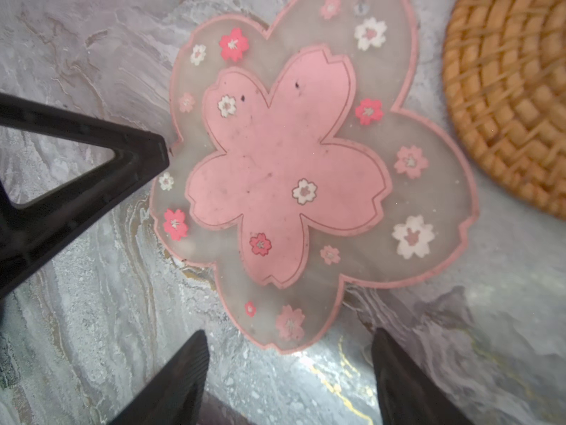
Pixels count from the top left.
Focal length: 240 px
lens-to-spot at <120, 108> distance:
15.2 cm
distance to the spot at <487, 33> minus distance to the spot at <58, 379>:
-11.9 cm
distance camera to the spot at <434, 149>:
8.6 cm
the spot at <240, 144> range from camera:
11.7 cm
